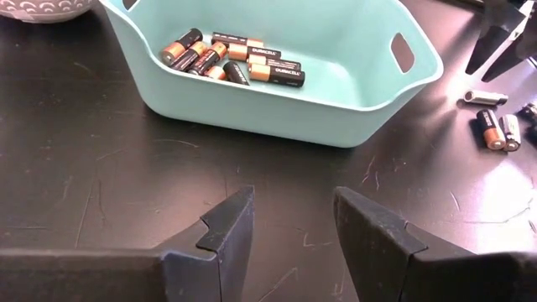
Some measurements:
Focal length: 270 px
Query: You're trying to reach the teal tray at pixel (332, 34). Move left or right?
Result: right
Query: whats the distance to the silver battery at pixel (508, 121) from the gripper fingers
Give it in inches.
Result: roughly 11.8in
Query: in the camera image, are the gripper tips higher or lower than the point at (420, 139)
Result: lower
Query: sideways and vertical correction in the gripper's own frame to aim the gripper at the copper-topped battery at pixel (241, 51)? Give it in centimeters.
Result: left: 4.1cm, up: 6.0cm
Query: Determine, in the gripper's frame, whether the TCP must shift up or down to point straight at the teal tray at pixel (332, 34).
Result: up
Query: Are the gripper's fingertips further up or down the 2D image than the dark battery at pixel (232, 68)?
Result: down
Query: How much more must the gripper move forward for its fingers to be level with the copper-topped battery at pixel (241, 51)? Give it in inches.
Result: roughly 7.6in
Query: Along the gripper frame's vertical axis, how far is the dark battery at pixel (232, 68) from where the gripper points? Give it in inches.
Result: up: 1.7in
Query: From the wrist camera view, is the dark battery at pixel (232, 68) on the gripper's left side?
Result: yes
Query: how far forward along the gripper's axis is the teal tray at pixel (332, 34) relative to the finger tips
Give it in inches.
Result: roughly 8.3in
